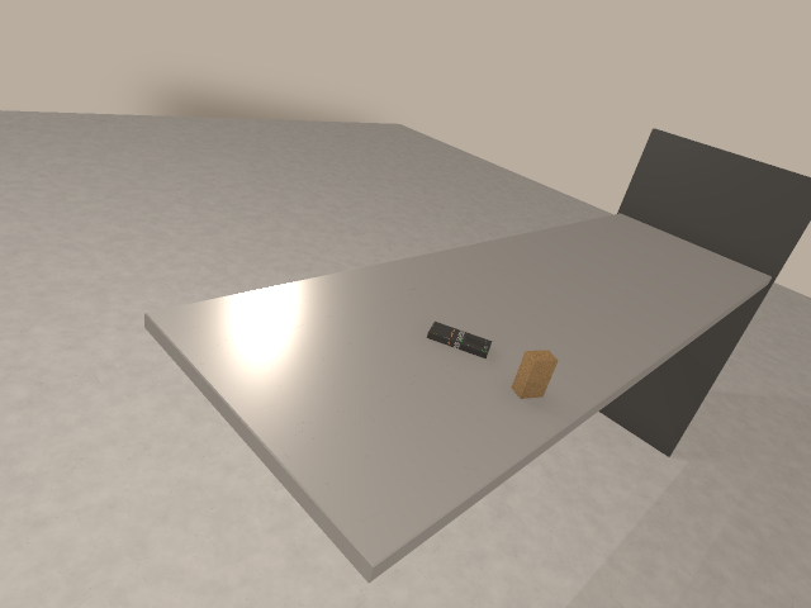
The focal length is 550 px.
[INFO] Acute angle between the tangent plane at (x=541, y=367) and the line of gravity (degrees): 1
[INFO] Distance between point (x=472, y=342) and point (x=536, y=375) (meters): 0.150
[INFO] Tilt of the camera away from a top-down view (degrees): 62
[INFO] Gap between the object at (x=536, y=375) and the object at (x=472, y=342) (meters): 0.081
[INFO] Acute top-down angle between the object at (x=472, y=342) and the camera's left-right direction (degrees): 17
